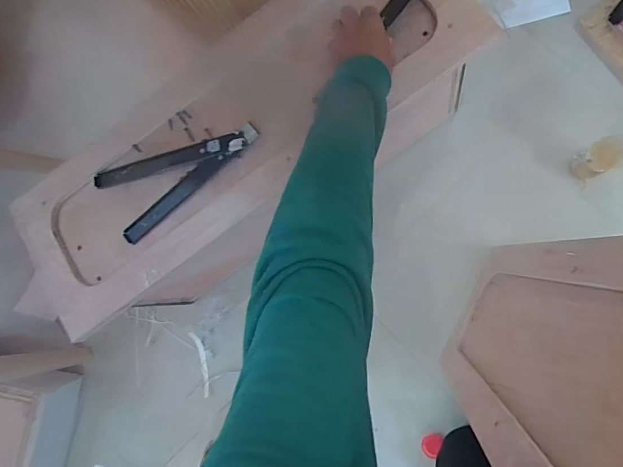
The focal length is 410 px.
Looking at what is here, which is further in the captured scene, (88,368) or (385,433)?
(88,368)

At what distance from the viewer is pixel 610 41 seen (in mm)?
703

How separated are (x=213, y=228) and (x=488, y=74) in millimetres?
608

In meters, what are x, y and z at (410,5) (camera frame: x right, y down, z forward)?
(0.135, -0.307, 0.541)

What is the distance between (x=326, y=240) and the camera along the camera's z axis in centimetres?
30.8

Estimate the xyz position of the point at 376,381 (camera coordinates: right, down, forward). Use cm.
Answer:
(13.0, 29.1, 79.5)

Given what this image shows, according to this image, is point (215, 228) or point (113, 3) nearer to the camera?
point (215, 228)

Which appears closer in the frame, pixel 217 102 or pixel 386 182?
pixel 217 102

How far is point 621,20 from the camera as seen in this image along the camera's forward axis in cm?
67.7

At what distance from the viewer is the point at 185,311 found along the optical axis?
878mm

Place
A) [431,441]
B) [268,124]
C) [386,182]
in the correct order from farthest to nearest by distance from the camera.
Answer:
[386,182], [431,441], [268,124]

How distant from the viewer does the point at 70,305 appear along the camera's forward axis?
0.621 m

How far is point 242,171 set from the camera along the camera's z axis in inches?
22.84

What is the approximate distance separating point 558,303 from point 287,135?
0.399m

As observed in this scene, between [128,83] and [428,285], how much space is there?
1254mm

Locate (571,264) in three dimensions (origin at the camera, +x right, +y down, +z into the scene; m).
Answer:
(0.274, 0.033, 0.408)

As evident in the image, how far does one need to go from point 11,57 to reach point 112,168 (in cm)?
79.5

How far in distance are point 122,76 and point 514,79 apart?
126.8 centimetres

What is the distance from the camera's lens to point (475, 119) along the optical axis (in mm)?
803

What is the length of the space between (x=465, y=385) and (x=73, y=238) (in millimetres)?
620

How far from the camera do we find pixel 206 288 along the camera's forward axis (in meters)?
0.859

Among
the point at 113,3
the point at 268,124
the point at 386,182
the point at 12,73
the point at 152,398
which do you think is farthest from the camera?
the point at 113,3

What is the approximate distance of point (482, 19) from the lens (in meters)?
0.510
